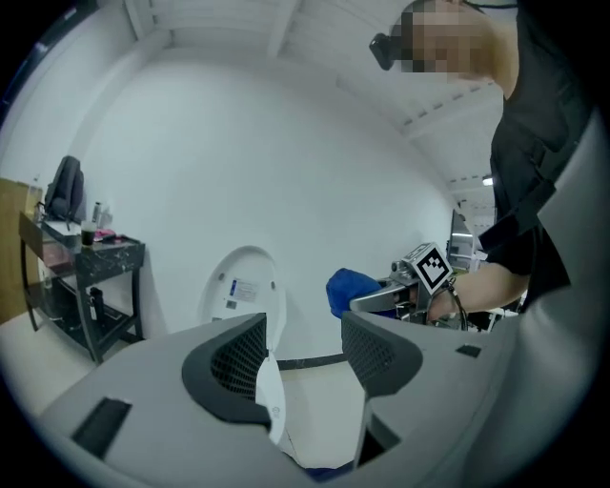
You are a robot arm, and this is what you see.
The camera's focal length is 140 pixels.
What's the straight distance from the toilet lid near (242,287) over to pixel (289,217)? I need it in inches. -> About 20.5 inches, straight-line.
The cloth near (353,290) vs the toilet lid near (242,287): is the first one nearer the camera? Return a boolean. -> true
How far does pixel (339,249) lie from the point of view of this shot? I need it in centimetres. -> Roughly 109.9 centimetres from the viewpoint.
